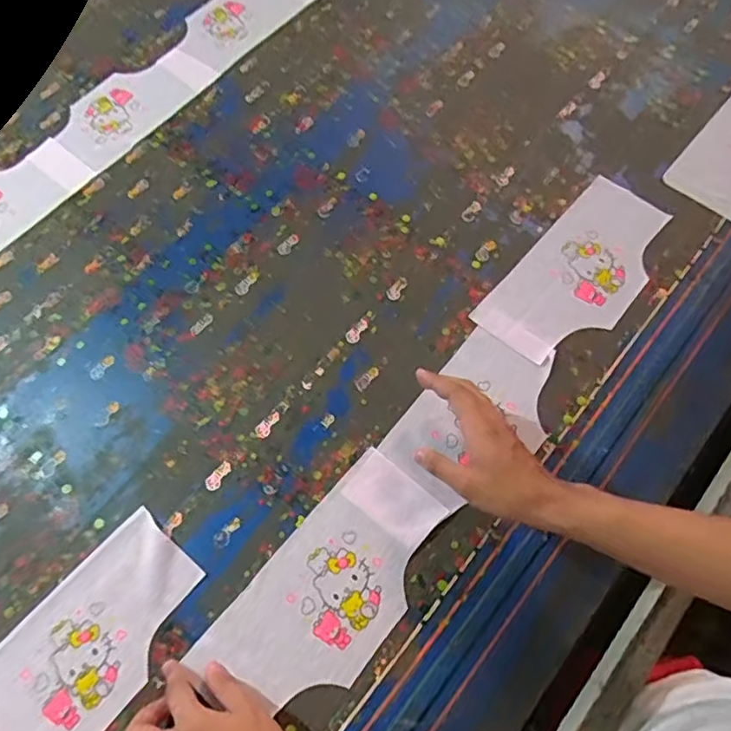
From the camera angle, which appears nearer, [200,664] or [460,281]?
[200,664]

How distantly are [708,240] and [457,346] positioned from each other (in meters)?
0.36

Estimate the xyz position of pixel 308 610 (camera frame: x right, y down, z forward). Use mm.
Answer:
(-56, 240, 566)

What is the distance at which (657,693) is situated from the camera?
54.0cm

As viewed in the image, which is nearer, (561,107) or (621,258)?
(621,258)

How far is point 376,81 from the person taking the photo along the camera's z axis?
2.892 ft

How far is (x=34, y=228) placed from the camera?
811mm

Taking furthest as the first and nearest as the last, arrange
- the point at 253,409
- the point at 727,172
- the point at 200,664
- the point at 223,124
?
1. the point at 223,124
2. the point at 727,172
3. the point at 253,409
4. the point at 200,664

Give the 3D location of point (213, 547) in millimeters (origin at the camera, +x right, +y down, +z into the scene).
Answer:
(-158, 189, 600)

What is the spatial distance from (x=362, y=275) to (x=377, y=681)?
1.485 ft

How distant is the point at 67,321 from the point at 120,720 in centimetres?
45.5

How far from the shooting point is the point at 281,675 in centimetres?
54.2

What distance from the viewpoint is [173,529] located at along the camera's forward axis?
2.000ft

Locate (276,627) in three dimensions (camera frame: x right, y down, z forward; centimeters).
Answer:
(-8.6, 25.3, 55.9)

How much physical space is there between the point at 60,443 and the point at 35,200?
1.260ft

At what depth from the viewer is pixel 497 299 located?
699mm

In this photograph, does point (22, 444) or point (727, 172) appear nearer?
point (22, 444)

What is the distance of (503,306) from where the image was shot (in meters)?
0.69

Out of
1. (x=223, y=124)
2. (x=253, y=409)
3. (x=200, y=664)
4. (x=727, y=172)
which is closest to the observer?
(x=200, y=664)

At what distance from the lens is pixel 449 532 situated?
590 mm

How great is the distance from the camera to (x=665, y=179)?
2.476 ft

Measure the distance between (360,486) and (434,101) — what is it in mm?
587

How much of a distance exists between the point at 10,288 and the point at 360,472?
0.53 metres
